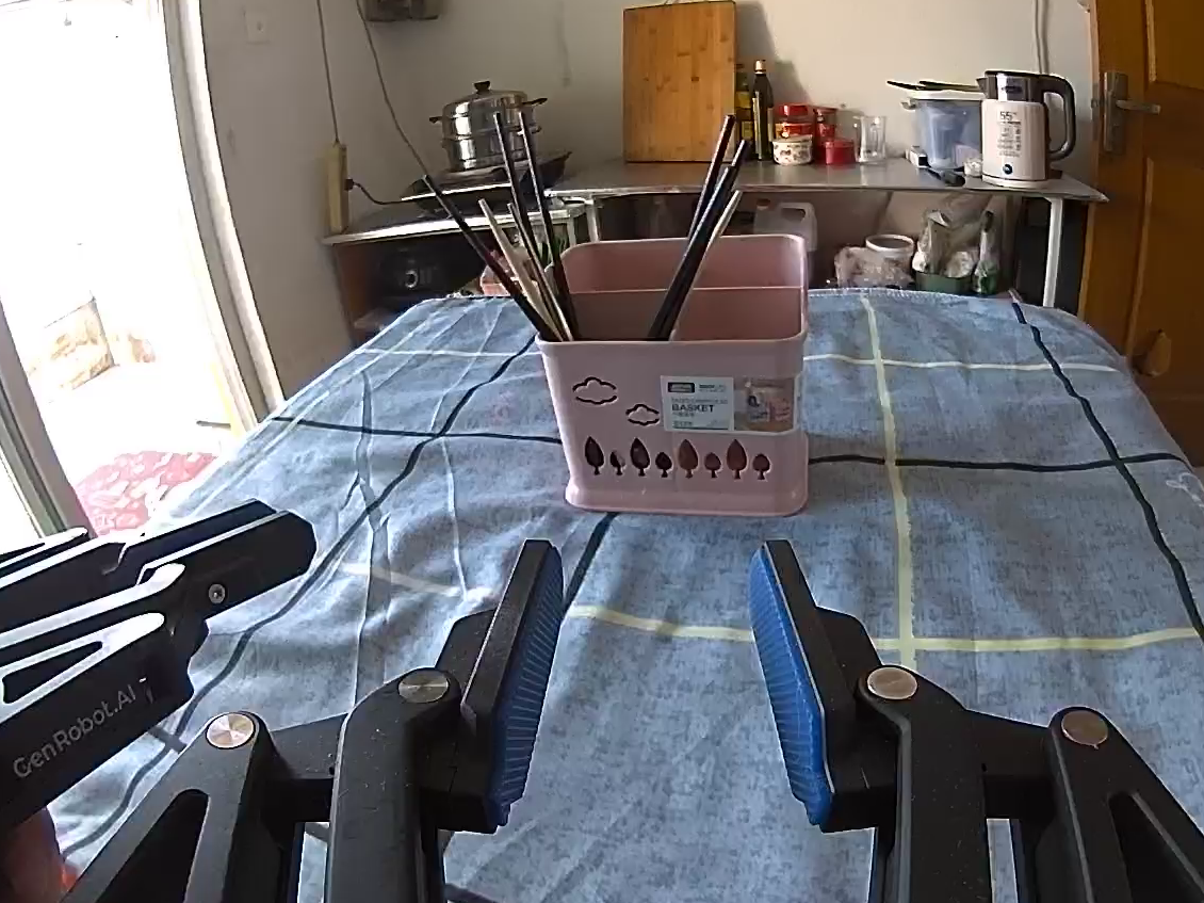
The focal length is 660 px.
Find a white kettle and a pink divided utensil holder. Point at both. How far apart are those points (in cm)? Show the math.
White kettle: at (1019, 149), depth ≈ 108.5 cm
Pink divided utensil holder: at (687, 423), depth ≈ 36.0 cm
Gap in the image plane ≈ 86.7 cm
Depth gap = 108.5 - 36.0 = 72.5 cm
Distance = sqrt(gap in the image plane^2 + depth gap^2) = sqrt(86.7^2 + 72.5^2) = 113.0 cm
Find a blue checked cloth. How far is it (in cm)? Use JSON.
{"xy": [1007, 515], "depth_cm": 32.8}
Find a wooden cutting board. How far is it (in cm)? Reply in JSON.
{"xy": [682, 48], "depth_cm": 154.0}
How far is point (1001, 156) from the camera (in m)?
1.117
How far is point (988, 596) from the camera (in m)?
0.283
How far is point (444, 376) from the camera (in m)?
0.599
